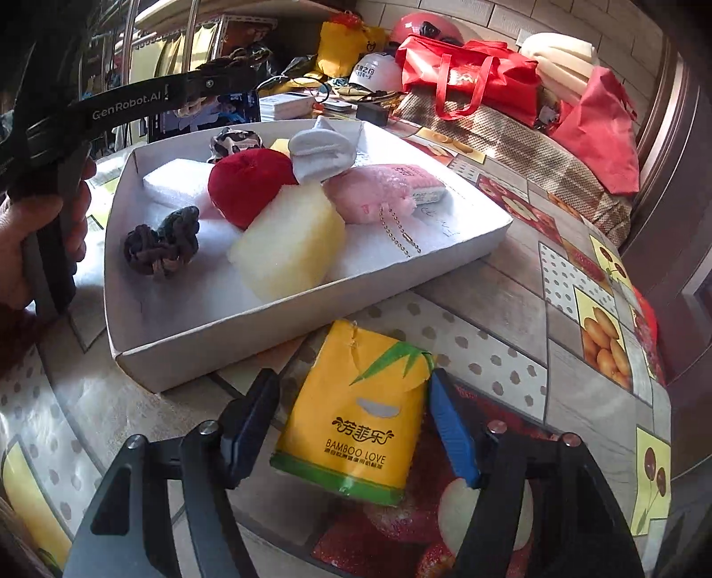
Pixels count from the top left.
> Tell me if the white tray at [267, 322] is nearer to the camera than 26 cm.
Yep
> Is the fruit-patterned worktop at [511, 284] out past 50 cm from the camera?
Nope
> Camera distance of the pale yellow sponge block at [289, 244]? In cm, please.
Approx. 13.2 cm
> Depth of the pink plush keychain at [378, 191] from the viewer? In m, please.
Approx. 0.169 m
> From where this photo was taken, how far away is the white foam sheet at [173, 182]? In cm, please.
Approx. 18.2 cm
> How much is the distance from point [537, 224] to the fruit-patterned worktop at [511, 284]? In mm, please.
Approx. 204 mm
